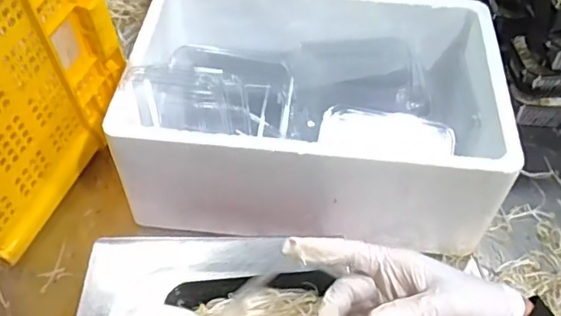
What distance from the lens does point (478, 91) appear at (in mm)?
711

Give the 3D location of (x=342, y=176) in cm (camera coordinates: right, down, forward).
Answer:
(7.3, 2.2, 62.9)

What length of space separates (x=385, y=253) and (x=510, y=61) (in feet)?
1.927

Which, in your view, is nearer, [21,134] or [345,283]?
[345,283]

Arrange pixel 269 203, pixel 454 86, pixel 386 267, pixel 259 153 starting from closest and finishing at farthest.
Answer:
pixel 386 267 → pixel 259 153 → pixel 269 203 → pixel 454 86

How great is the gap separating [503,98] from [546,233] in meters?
0.238

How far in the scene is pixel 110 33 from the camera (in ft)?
2.414

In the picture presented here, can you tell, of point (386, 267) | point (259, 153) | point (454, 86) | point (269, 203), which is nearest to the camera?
point (386, 267)

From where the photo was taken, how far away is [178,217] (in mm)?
732

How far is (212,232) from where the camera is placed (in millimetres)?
739

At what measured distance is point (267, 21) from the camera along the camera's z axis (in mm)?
827

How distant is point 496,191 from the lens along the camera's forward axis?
2.056 ft

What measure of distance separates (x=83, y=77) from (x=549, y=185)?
0.709 meters

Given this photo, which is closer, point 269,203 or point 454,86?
point 269,203

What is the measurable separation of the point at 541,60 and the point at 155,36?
0.558 meters

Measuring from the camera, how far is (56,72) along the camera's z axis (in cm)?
69.6

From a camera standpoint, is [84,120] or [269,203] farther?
[84,120]

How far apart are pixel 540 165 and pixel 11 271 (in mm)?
791

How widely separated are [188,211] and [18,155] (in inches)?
8.85

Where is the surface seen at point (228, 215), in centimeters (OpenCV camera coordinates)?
(-7.0, 7.7, 72.3)

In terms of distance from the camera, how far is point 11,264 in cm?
72.1

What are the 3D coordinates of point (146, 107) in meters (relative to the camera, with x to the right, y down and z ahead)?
(-0.160, -0.060, 0.648)

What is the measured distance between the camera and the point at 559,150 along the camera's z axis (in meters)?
0.872
